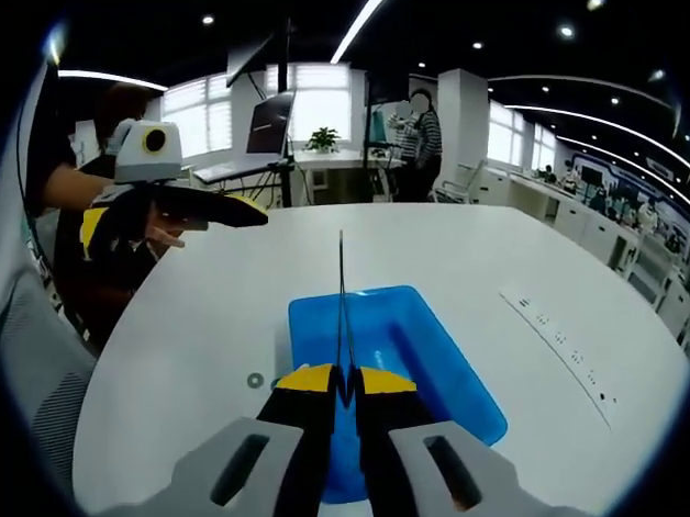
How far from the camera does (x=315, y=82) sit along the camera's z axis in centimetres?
323.9

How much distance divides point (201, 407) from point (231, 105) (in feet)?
15.195

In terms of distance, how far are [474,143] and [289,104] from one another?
3.857 metres

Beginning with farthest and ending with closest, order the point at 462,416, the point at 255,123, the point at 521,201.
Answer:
the point at 521,201 → the point at 255,123 → the point at 462,416

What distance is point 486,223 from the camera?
568 mm

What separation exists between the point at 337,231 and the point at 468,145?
392.2cm

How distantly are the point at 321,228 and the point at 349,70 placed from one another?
4.341m

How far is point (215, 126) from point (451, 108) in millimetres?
4195

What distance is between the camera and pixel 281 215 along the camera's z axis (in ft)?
1.844

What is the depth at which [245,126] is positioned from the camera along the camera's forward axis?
342.0cm

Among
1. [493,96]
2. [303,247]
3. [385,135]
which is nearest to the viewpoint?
[303,247]

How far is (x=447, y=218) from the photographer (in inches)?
22.61

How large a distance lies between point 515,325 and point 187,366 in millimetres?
389

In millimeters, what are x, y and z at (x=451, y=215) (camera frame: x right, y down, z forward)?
(301, -123, 603)

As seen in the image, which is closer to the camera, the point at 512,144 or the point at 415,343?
the point at 415,343

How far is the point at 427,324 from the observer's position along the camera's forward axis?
19.0 cm

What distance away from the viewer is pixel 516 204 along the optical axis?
224.5 cm

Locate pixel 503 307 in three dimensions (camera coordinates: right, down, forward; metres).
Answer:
(0.221, 0.068, 0.263)

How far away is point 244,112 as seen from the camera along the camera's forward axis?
3.286 m

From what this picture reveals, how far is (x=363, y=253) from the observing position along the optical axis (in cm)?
39.5

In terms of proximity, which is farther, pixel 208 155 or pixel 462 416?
pixel 208 155

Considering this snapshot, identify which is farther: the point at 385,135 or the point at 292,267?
the point at 385,135

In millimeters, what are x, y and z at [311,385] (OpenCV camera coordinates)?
(-14, 51, 83)
